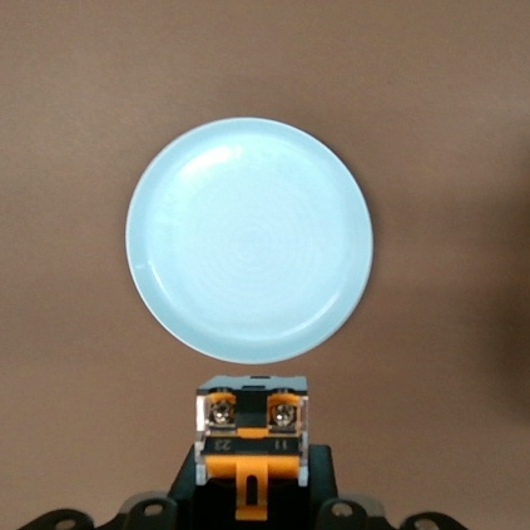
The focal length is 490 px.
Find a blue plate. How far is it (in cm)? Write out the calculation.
Location: (251, 226)
Edges: (127, 240), (372, 240)
Span in pixels = 372 - 127 = 245 px
Real span ~ 18.6 cm
Depth = focal length * real span / span in pixels = 490 * 18.6 / 245 = 37.2 cm
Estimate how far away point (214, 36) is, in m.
0.344
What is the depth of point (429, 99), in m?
0.352
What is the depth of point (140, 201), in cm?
36.3
